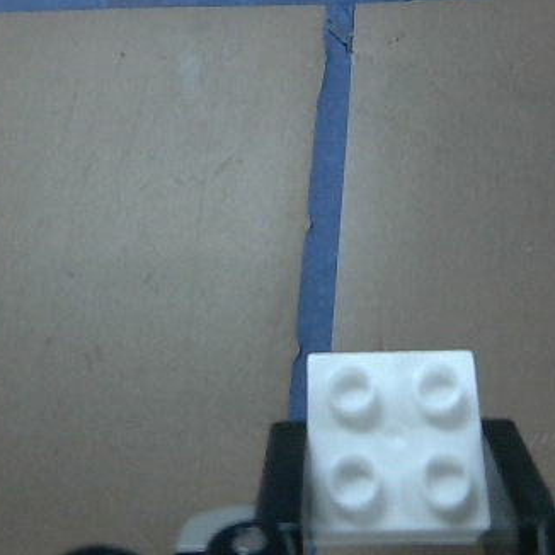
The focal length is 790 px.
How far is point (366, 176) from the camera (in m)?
0.232
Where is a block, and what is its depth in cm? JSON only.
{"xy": [395, 455], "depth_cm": 14.1}
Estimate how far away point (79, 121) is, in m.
0.255
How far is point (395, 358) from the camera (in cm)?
14.9
